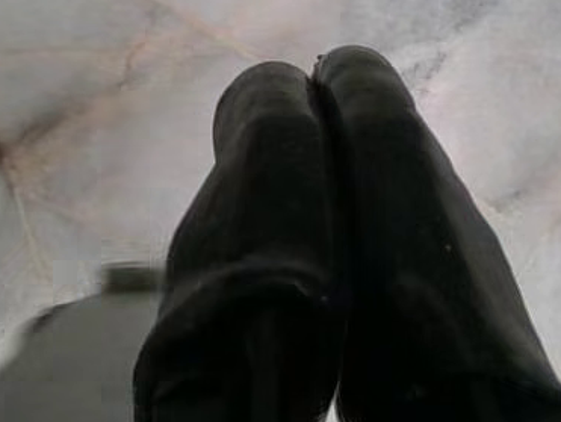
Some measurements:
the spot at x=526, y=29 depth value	643 mm
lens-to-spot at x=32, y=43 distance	609 mm
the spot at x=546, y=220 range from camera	666 mm
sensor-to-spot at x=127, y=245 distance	639 mm
